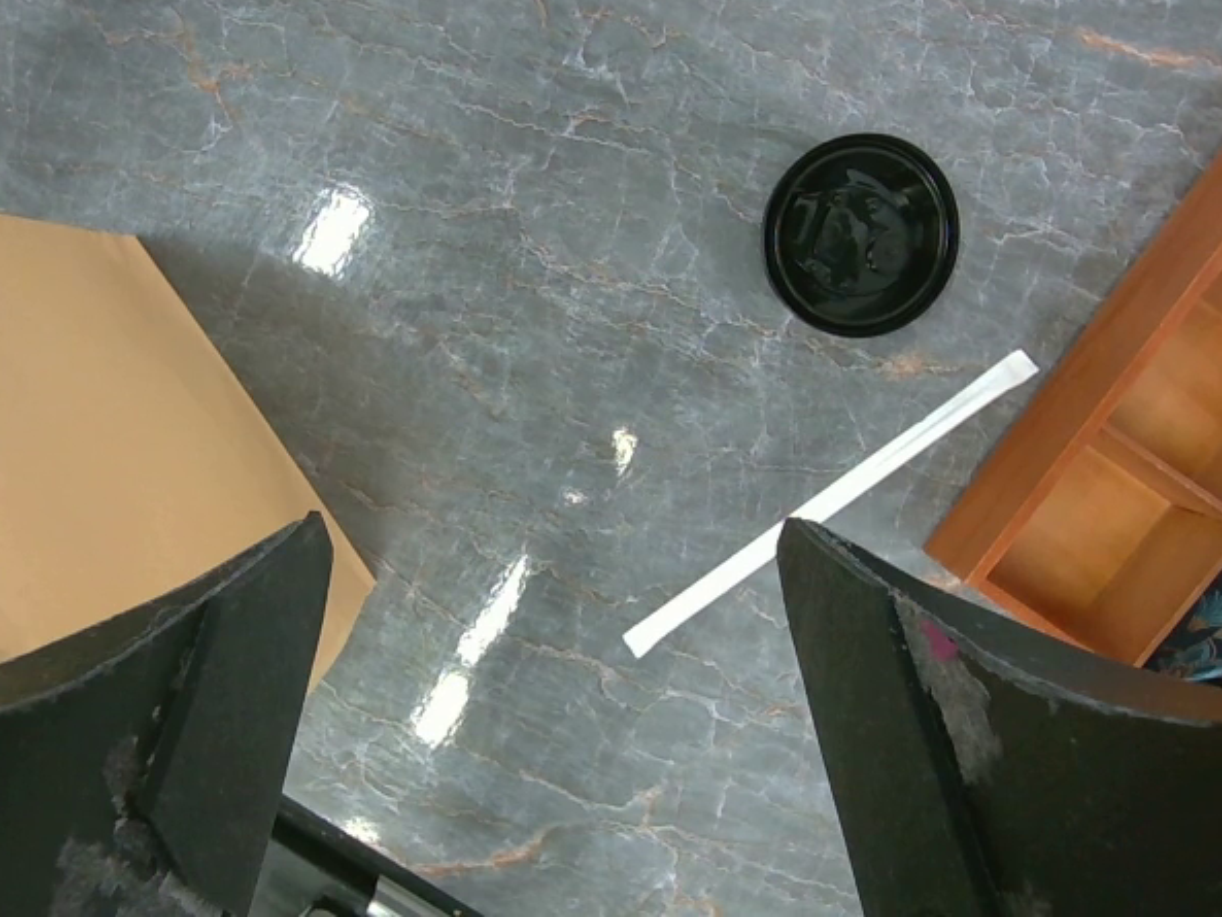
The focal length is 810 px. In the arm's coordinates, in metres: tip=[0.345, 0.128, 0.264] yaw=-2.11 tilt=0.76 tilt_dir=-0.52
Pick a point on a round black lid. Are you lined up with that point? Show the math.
Round black lid: pixel (862, 225)
Going straight down, the gripper lands at: (570, 411)
Error right in the image ≈ 0.138 m
Error up in the image ≈ 0.087 m
Image right, in the arm's axes = (cos(yaw), sin(yaw)) = (cos(-2.11), sin(-2.11)) = (-0.513, -0.858)
Image up, in the arm's axes = (-sin(yaw), cos(yaw)) = (0.858, -0.513)
Move = error right * image right + error up * image up = 0.138 * (-0.513, -0.858) + 0.087 * (0.858, -0.513) = (0.004, -0.163) m
New position = tip + move = (0.345, 0.128) + (0.004, -0.163) = (0.349, -0.035) m
Length of the move = sqrt(0.004^2 + (-0.163)^2) = 0.163 m
Lined up (within 0.02 m)? 0.163 >= 0.02, so no
